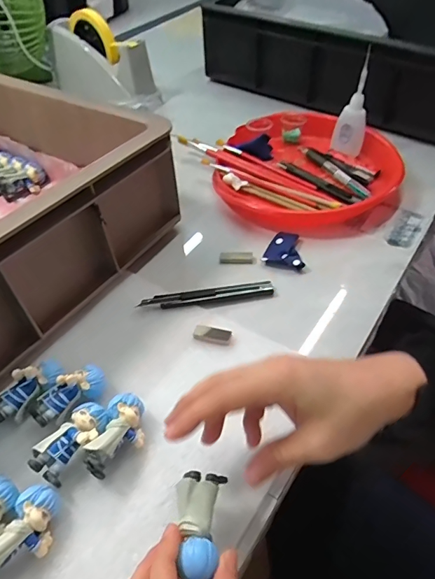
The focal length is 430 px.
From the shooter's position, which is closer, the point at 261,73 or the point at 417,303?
the point at 417,303

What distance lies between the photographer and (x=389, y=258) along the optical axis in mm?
479

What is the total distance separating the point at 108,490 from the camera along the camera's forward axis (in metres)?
0.308

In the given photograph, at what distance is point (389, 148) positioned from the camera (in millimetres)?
586

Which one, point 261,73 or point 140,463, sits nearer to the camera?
point 140,463

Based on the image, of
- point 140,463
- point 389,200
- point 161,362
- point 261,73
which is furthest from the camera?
point 261,73

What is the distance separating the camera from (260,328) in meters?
0.410

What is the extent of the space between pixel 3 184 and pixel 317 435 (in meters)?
0.503

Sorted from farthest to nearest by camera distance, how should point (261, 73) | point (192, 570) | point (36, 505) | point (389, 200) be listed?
point (261, 73) > point (389, 200) > point (36, 505) > point (192, 570)

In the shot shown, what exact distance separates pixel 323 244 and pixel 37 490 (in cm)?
36.6

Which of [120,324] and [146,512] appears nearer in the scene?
[146,512]

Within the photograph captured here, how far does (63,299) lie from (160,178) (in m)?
0.172

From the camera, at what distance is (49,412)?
33.2 centimetres

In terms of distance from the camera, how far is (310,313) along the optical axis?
43.0 centimetres

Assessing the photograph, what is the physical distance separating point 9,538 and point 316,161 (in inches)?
21.30

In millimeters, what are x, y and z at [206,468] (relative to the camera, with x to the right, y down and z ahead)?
(-8, 135, 315)

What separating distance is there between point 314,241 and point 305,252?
22 millimetres

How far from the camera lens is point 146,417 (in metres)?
0.341

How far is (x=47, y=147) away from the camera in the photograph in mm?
560

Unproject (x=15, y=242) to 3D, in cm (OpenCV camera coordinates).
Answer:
(-15.5, -3.5, 33.7)

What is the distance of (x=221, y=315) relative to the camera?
417 mm

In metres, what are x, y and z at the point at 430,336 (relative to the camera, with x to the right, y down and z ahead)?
(0.303, 0.068, 0.599)

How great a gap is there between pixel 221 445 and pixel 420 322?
407 mm
